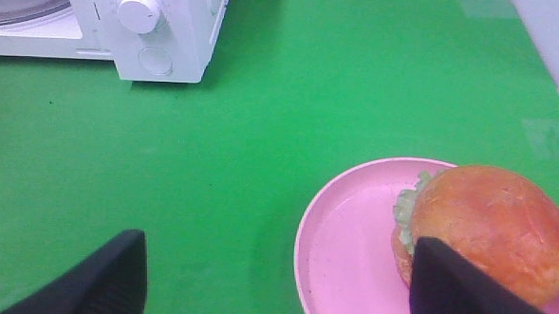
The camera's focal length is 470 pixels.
How much further along its pointing direction must the tool tip go to reach the level of the pink plate @ column 350, row 265?
roughly 21.9 cm
Tell me the along-axis distance from the gripper's tips to the burger @ column 488, row 228.
roughly 15.3 cm
Should the jaws be shifted right to match up with the burger @ column 488, row 228?
yes
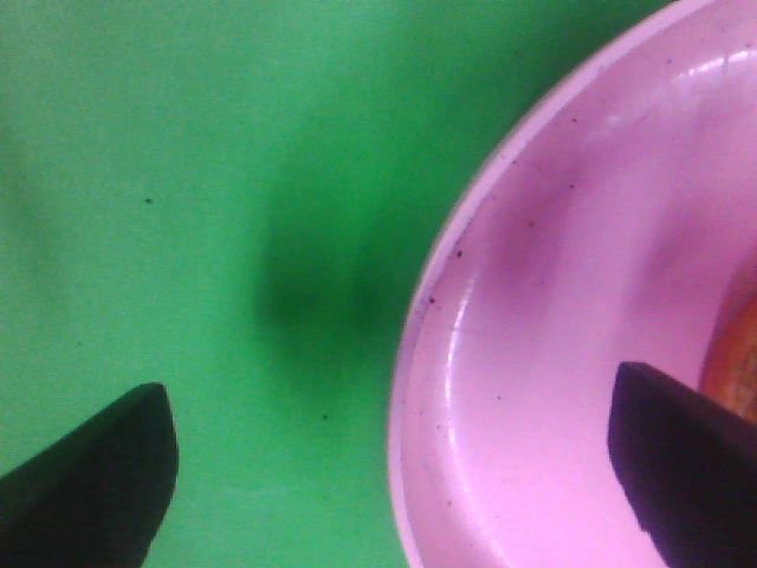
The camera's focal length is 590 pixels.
How much further along its pointing direction must the tool tip go to reach the level of the burger @ column 738, row 361?
roughly 3.1 cm
Should the jaws be shifted right to match up with the burger @ column 738, row 361?
yes
